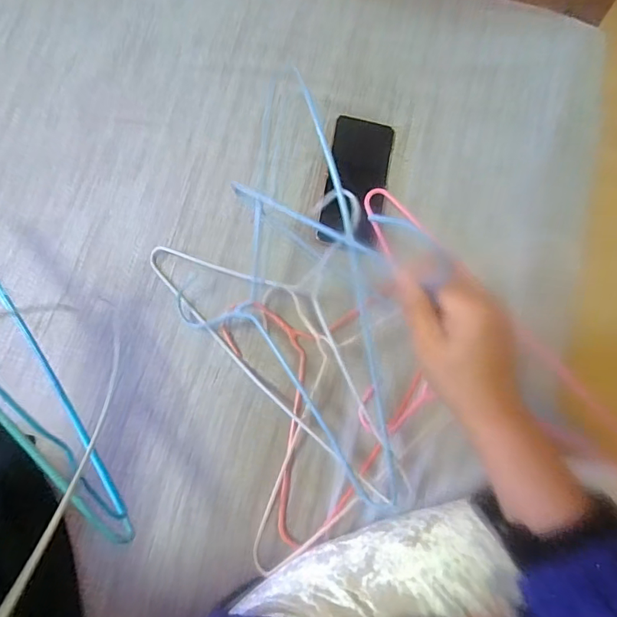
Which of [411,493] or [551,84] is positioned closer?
[411,493]

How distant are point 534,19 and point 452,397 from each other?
562mm

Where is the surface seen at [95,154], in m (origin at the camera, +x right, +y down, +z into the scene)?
(-0.267, -0.194, 0.574)

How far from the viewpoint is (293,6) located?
596 millimetres

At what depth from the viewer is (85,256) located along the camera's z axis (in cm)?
54.0

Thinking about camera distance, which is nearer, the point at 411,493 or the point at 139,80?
the point at 411,493

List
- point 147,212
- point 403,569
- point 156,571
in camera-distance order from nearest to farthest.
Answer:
point 403,569 → point 156,571 → point 147,212

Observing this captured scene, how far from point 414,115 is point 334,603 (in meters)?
0.539

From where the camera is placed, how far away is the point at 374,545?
406 millimetres

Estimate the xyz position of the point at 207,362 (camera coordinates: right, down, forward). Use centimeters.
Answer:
(-11.1, 5.9, 50.1)

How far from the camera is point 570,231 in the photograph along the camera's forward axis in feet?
1.830

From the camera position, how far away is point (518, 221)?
1.830 feet

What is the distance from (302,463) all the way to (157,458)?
0.153 m

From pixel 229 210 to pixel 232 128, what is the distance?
110mm

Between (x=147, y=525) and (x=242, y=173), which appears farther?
(x=242, y=173)

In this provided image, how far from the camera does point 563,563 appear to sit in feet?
0.840

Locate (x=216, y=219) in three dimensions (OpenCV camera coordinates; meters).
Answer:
(-0.110, -0.107, 0.546)

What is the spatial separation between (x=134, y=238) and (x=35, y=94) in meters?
0.245

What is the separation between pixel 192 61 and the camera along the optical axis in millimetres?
591

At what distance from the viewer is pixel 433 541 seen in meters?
0.394

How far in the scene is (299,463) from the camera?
49.2 centimetres

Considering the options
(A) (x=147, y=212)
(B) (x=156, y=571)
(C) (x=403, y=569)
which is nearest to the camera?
(C) (x=403, y=569)

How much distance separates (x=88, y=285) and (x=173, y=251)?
105 millimetres
